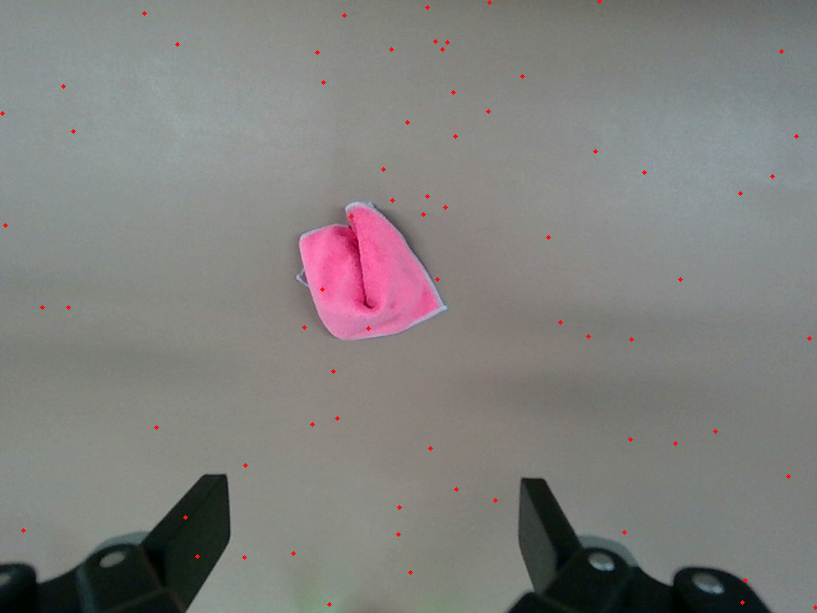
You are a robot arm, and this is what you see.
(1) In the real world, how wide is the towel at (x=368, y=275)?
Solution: 11.9 centimeters.
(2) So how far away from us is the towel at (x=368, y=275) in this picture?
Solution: 51.2 centimeters.
